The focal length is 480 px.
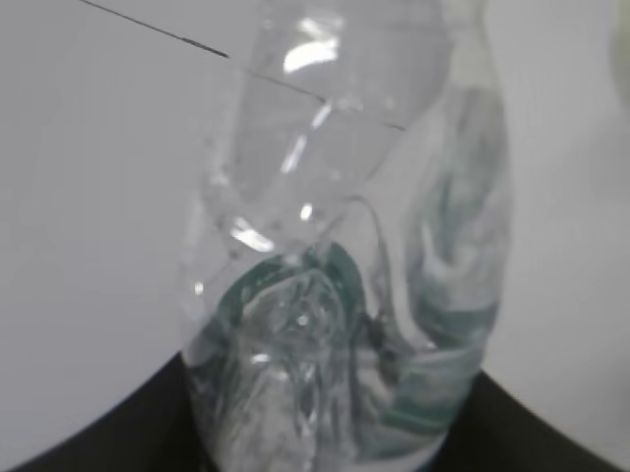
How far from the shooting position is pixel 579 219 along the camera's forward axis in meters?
0.278

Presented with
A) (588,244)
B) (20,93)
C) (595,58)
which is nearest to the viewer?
(588,244)

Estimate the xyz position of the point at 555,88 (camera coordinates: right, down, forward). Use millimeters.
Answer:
(169, -92, 344)

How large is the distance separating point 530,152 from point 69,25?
386mm

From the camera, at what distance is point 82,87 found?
40.4cm

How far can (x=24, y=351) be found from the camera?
0.350 m

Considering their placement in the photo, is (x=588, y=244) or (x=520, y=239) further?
(x=520, y=239)

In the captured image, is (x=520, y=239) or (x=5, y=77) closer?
(x=520, y=239)

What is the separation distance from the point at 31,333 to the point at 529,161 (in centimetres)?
37.7

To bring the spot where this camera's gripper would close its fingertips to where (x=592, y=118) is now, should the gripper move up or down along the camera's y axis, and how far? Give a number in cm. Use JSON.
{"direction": "up", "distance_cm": 9.3}

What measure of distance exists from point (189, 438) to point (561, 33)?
0.384 metres

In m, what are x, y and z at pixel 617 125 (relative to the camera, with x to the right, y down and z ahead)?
(0.169, -0.053, 0.273)

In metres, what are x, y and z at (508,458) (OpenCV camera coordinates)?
(0.027, 0.034, 0.069)

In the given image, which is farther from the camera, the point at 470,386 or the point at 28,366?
the point at 28,366

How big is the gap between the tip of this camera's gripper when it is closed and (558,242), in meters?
0.220

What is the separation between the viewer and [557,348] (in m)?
0.262

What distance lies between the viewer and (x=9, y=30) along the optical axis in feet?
1.342

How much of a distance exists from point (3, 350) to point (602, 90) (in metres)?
0.435

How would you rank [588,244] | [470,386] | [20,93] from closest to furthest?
[470,386] < [588,244] < [20,93]

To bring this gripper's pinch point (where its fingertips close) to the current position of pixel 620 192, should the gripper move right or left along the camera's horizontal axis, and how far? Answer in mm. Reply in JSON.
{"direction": "right", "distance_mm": 157}

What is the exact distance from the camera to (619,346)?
22.5 centimetres

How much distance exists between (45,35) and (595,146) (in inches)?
16.73

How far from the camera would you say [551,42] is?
37.0 cm

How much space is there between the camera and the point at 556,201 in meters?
0.302

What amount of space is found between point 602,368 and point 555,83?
207 mm

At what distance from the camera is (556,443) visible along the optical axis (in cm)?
7.3

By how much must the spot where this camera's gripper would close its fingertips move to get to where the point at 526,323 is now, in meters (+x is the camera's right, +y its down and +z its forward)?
(0.124, 0.030, 0.172)
